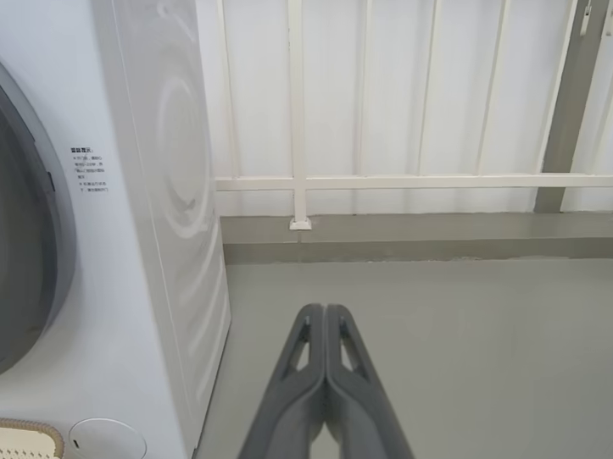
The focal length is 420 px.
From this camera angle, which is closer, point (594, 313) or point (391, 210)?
point (594, 313)

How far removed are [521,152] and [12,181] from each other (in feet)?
4.26

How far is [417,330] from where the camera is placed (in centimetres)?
91.1

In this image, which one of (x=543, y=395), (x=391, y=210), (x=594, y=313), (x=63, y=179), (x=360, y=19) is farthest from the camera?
(x=391, y=210)

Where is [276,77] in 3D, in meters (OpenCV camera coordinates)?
(-0.080, -0.413, 1.141)

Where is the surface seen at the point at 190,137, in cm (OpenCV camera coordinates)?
(-17.2, -13.7, 62.4)

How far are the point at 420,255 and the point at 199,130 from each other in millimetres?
798

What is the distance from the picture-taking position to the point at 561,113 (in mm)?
1226

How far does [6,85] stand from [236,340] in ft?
2.10

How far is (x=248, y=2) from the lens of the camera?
3.548 ft

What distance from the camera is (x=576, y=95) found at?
1.21 m

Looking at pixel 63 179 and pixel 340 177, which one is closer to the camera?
pixel 63 179

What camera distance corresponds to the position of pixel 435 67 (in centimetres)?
115.5

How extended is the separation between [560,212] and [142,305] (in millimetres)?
1399

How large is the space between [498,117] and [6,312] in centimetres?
126.5

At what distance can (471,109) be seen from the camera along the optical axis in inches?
47.83

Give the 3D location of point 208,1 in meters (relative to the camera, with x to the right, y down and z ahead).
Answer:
(-0.251, -0.584, 1.075)

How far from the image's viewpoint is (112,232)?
437 mm

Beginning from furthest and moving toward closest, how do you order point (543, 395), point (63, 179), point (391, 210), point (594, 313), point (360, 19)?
point (391, 210) → point (360, 19) → point (594, 313) → point (543, 395) → point (63, 179)

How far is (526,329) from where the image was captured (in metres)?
0.89

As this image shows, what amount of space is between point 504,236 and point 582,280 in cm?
23.4

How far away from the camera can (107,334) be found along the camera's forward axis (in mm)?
484

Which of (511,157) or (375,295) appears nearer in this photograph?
(375,295)
